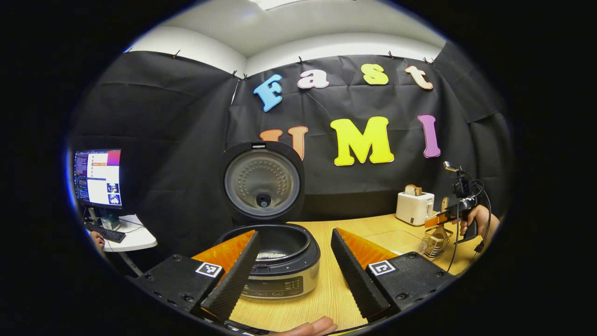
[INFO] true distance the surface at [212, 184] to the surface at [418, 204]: 113.3 cm
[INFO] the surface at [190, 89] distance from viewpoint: 66.2 cm
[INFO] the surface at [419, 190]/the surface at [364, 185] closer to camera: the surface at [419, 190]
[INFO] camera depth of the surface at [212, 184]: 84.5 cm
